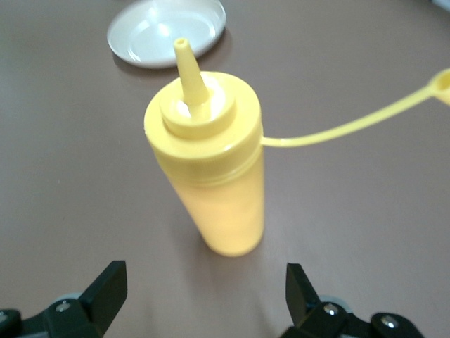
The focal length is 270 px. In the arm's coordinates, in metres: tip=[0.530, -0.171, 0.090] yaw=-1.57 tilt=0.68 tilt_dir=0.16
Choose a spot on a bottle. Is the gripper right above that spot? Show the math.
Bottle: at (204, 126)
Where the gripper would land: (227, 291)
Gap right in the picture ~ 0.012 m (measured in the arm's xy plane; from this camera angle, the point appears left of the landing spot)
Gap up in the picture ~ 0.045 m
Picture right, in the arm's axes = (cos(yaw), sin(yaw)) = (cos(-1.57), sin(-1.57)) = (0.001, -1.000)
Picture up, in the arm's axes = (-sin(yaw), cos(yaw)) = (1.000, 0.001)
Move = gap right * picture right + gap up * picture up = 0.012 * (0.001, -1.000) + 0.045 * (1.000, 0.001) = (0.045, -0.012) m
Goal = tip + move = (0.530, -0.171) + (0.045, -0.012) = (0.575, -0.183) m
Distance to move = sqrt(0.045**2 + (-0.012)**2) = 0.047 m
Lined up (within 0.02 m)? 0.047 >= 0.02, so no
